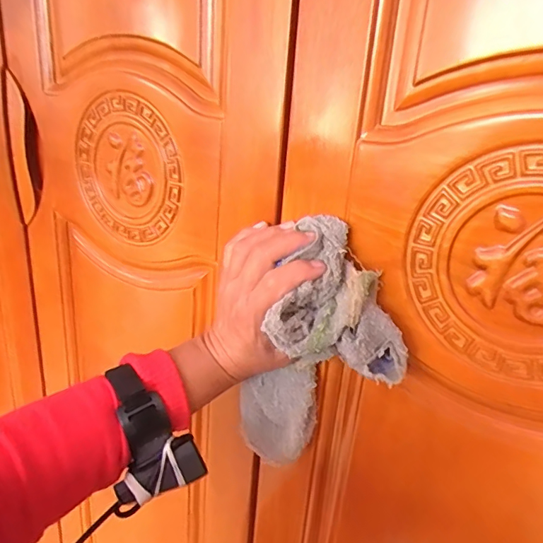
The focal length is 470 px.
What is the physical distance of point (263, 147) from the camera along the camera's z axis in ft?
1.345

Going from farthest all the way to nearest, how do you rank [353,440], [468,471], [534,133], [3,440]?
[353,440] → [468,471] → [3,440] → [534,133]

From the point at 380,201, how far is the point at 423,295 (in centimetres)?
7.6

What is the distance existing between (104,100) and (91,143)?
0.227 feet

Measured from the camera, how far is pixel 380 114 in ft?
1.101

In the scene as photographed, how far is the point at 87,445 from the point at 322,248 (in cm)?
22.0

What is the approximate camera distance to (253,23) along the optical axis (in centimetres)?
37.7

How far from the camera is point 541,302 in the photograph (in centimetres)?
30.4

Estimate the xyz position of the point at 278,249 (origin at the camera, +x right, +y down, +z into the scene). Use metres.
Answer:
(0.006, -0.017, 0.364)

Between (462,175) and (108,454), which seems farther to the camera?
(108,454)

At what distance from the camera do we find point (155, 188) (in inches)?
19.21

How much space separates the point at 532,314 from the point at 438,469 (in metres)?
0.161

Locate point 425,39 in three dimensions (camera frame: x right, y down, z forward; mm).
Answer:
(99, -149, 302)

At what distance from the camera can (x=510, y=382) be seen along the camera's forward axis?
32.9 cm

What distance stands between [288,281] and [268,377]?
0.410 feet

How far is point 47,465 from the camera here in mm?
324

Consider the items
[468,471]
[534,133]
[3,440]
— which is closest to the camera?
[534,133]

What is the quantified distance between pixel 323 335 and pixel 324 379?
0.091m

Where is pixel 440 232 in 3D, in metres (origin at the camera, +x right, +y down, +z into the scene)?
(0.118, -0.027, 0.328)

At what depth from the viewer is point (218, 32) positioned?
0.399 m

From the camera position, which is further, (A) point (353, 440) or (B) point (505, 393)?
(A) point (353, 440)

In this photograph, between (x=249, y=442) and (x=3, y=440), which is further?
(x=249, y=442)

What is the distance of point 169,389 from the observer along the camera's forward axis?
1.238ft
